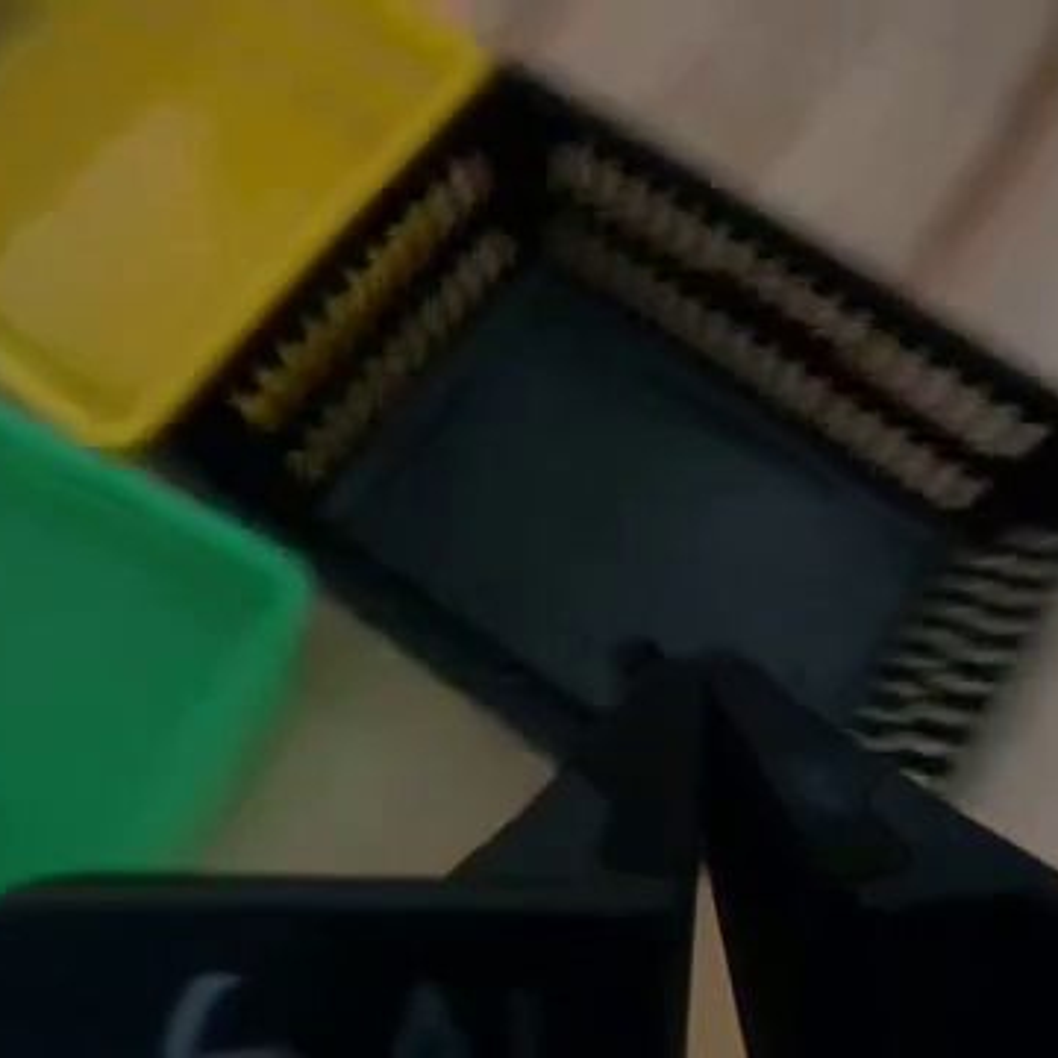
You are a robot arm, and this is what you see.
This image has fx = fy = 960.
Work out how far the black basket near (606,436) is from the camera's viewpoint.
The camera sees the black basket near (606,436) at a depth of 0.231 metres.
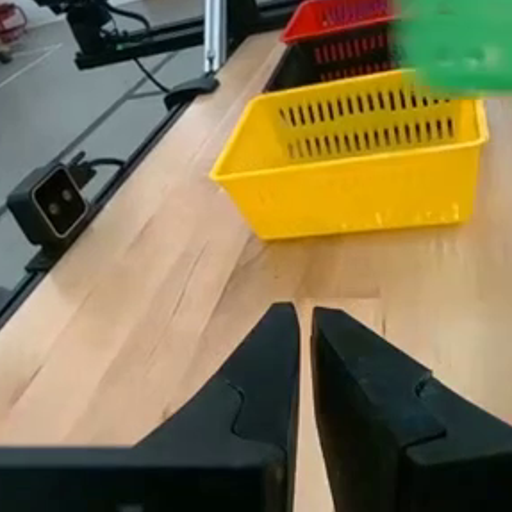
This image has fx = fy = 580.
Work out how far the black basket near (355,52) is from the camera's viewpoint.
The camera sees the black basket near (355,52) at a depth of 0.492 metres.
